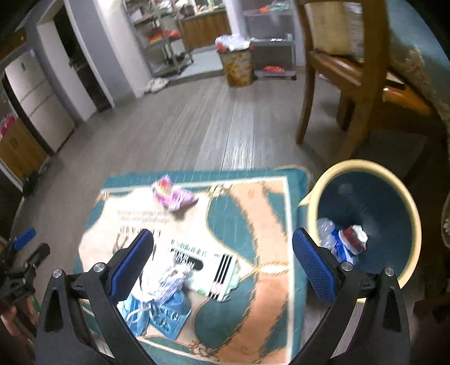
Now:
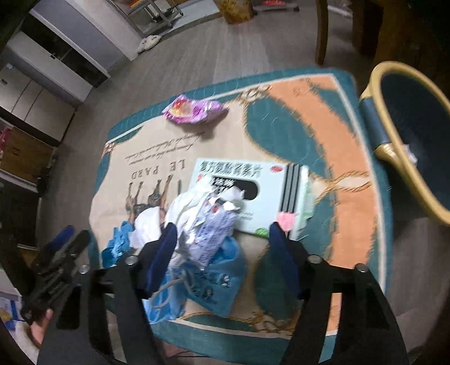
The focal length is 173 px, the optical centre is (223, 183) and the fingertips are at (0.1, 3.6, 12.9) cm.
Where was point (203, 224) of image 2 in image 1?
[164, 282]
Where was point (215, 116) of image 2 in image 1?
[187, 205]
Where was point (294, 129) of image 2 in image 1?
[239, 225]
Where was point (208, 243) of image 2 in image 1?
[166, 292]
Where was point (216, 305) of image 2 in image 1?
[168, 331]
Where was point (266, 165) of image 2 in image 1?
[211, 251]
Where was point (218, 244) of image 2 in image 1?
[172, 294]
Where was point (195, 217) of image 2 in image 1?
[159, 277]
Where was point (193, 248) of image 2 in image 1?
[157, 293]
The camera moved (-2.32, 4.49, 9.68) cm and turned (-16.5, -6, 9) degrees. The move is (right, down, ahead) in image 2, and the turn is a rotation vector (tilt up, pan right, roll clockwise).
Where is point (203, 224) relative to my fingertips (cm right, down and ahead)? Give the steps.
In image 1: (164, 282)
Lens distortion: too large to triangulate
Estimated depth ≈ 12.4 cm
Right of the camera = (x - centre x) * depth / focal length = (203 - 223) * 12.4 / 173 = -1.4 cm
Down from the camera = (y - centre y) * depth / focal length = (224 - 183) * 12.4 / 173 = 2.9 cm
Offset = (right, down, depth) - fingertips = (-1.4, 2.9, 12.4) - (0.1, 3.6, 12.9) = (-1.5, -0.7, -0.5) cm
Between the fingers? yes
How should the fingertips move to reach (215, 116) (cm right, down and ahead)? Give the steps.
In image 1: (187, 205)
Lens distortion: too large to triangulate
Estimated depth ≈ 22.5 cm
Right of the camera ≈ -1.1 cm
Down from the camera ≈ -9.3 cm
Offset = (right, down, depth) - fingertips = (-1.1, -9.3, 22.5) - (0.1, 3.6, 12.9) = (-1.2, -12.9, 9.6) cm
Between the fingers? no
